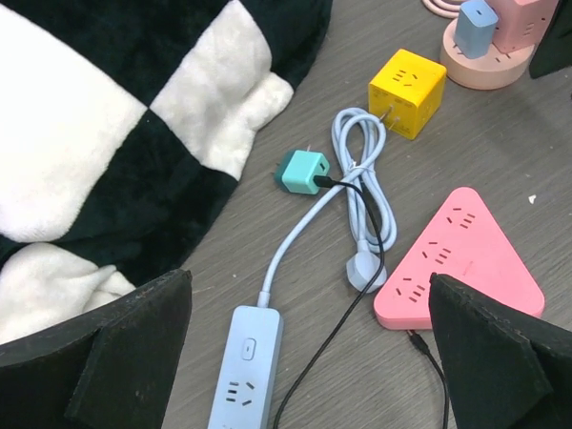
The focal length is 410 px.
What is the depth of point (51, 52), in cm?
31.2
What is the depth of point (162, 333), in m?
0.122
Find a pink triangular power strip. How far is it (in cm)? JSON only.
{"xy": [463, 250], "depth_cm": 35.7}
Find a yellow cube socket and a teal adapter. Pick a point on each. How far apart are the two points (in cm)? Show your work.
Yellow cube socket: at (407, 85), depth ≈ 41.4 cm
Teal adapter: at (303, 166), depth ≈ 42.1 cm
Offset across the image ≈ 13.2 cm
Depth offset = 42.1 - 41.4 = 0.7 cm
Total distance = sqrt(offset across the image^2 + depth offset^2) = sqrt(13.2^2 + 0.7^2) = 13.2 cm
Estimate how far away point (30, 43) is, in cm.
30.6
